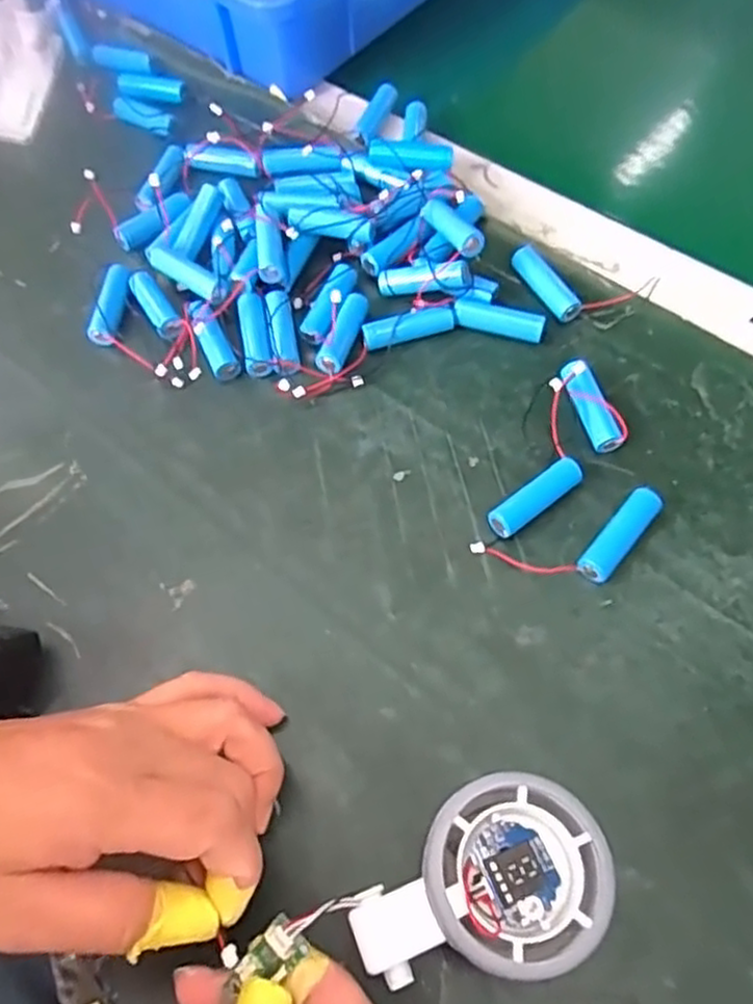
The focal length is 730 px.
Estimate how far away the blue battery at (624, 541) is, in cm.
33.2
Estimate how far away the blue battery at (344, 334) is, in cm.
38.9
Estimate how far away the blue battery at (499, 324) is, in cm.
39.3
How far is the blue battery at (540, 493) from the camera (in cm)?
34.3
